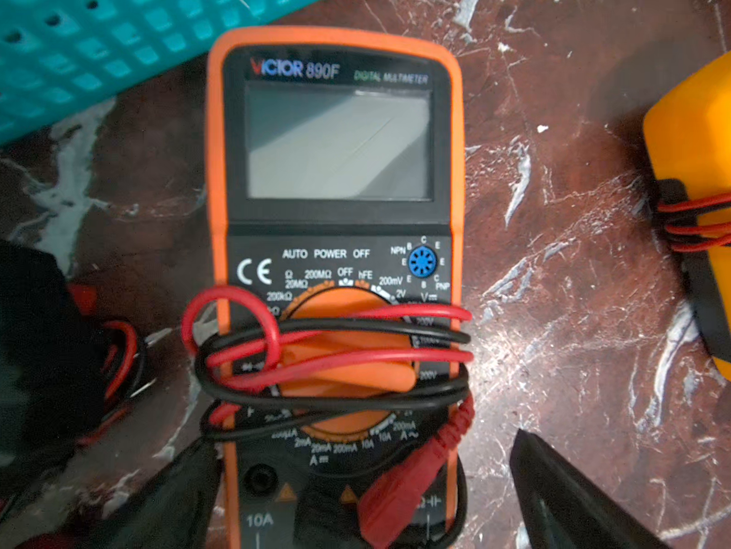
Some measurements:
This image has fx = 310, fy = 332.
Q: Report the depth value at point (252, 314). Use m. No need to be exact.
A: Estimated at 0.09 meters.
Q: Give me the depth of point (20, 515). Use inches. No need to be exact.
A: Somewhere near 5 inches.
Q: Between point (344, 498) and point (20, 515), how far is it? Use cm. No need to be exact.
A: That's roughly 13 centimeters.
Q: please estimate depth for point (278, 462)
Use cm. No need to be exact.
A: Its depth is about 9 centimeters.
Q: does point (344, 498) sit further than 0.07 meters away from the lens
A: Yes
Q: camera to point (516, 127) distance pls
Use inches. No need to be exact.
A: 6 inches.
